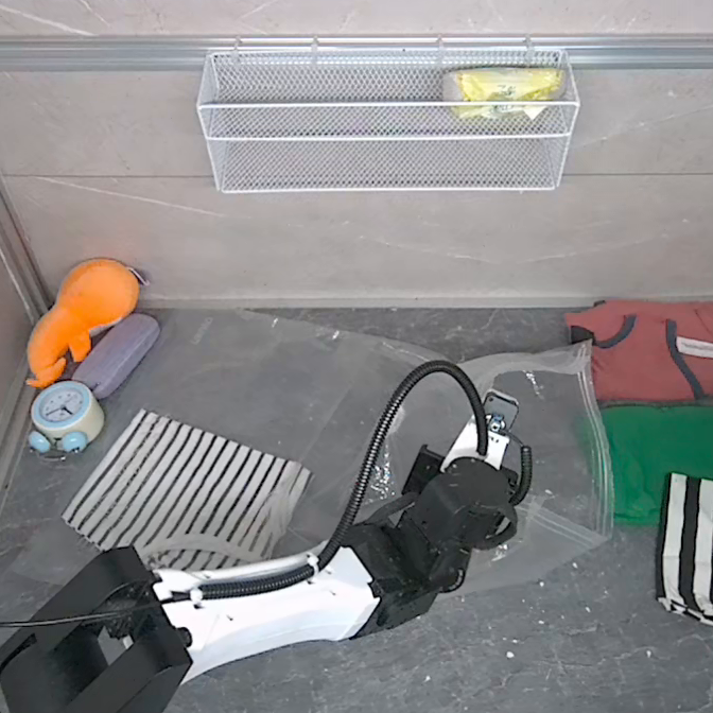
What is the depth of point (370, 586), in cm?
58.7
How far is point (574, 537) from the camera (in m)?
0.88
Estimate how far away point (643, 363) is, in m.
1.13
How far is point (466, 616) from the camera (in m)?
0.91
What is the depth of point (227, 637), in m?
0.48
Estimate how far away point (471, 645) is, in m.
0.89
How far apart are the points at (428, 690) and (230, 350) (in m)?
0.57
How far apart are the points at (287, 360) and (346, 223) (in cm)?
22.3
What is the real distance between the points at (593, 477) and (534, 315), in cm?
31.5
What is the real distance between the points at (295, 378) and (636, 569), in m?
0.54
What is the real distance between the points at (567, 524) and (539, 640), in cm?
14.0
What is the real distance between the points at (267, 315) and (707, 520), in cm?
69.3
